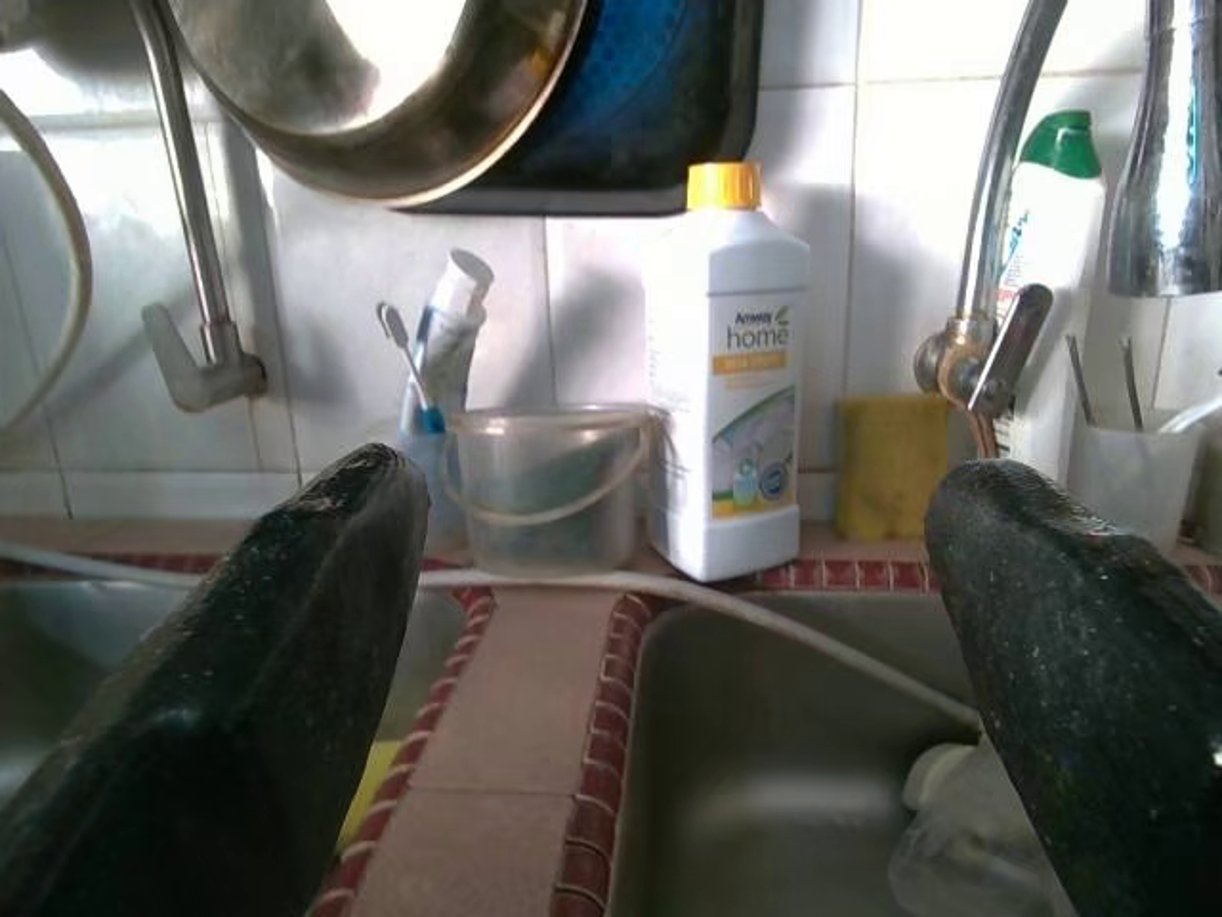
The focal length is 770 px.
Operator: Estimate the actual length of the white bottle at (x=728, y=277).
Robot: 224 mm
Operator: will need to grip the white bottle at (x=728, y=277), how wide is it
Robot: 85 mm
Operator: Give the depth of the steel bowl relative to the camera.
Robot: 397 mm
